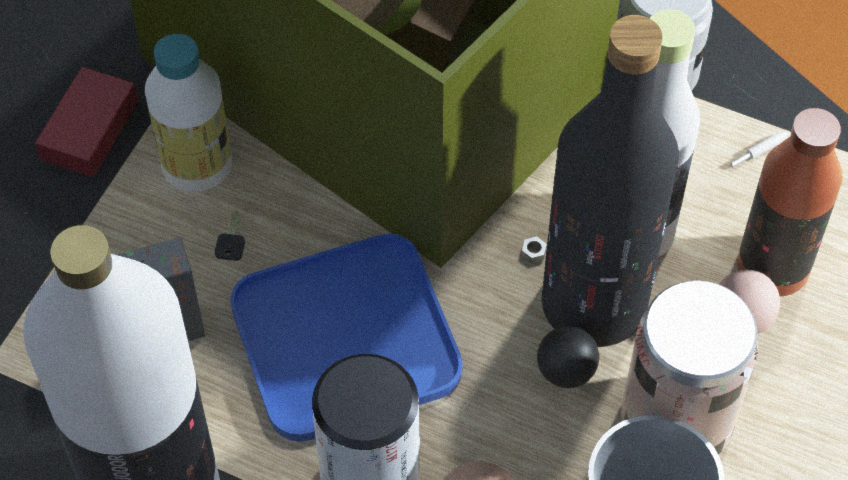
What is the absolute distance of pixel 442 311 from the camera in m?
1.265

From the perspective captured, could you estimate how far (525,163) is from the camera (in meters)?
1.317

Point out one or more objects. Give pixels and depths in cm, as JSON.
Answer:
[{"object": "key", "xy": [230, 242], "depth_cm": 130.5}, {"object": "bottle", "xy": [117, 366], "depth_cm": 97.7}]

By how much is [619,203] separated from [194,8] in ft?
1.176

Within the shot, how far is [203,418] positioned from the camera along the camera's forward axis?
43.61 inches

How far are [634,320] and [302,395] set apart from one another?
0.236 m

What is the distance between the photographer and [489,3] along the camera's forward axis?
54.65 inches

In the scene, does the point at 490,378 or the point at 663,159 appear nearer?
the point at 663,159

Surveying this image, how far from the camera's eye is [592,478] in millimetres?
1117

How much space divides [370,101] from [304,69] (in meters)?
0.061

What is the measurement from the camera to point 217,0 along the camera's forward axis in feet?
4.075

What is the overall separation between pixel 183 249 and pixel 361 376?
6.65 inches

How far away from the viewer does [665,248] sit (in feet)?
4.260

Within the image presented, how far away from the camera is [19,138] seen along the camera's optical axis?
136.0cm

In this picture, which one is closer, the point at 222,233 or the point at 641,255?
the point at 641,255

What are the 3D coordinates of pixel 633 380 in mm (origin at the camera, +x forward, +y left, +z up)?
(1164, -136, -91)

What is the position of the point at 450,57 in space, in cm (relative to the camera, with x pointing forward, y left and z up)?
(139.6, -2.1, 14.2)

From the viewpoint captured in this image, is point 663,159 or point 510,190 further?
point 510,190
